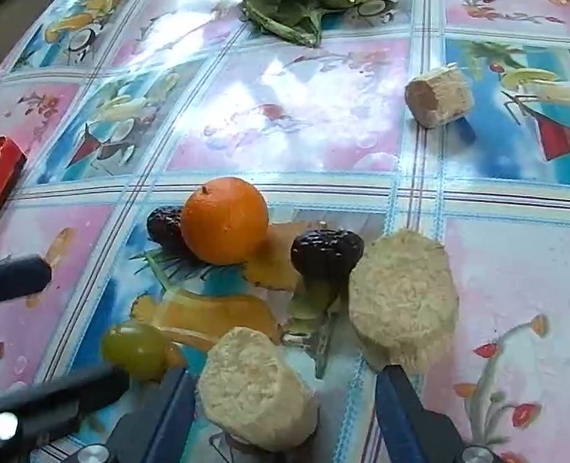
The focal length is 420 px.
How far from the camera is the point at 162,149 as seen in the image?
9.61 inches

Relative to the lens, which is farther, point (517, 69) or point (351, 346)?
point (517, 69)

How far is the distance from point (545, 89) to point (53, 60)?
1.423 feet

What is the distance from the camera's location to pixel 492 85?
0.20 m

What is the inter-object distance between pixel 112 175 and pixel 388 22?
212 millimetres

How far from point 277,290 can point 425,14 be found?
0.23 m

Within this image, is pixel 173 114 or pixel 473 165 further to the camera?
pixel 173 114

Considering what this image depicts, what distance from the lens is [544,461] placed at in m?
0.10

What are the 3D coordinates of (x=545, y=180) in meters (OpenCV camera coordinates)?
(0.111, -0.024, 0.154)

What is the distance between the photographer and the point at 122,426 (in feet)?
0.28

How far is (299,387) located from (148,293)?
0.318ft

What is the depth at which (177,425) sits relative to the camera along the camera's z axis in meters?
0.09

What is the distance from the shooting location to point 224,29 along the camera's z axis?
0.33m

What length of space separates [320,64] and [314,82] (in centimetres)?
2.1

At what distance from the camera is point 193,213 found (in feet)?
0.53

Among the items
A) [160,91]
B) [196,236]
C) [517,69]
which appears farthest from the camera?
[160,91]

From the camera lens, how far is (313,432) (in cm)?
12.6

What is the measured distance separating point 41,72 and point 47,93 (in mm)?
39

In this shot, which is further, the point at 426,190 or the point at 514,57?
the point at 514,57

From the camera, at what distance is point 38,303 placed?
202 mm

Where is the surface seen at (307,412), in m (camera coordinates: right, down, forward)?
(0.007, 0.054, 0.118)

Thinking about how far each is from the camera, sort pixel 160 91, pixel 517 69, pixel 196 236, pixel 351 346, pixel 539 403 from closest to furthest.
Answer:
pixel 539 403
pixel 351 346
pixel 196 236
pixel 517 69
pixel 160 91

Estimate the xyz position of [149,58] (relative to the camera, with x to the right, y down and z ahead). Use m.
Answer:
(-0.120, -0.157, 0.342)
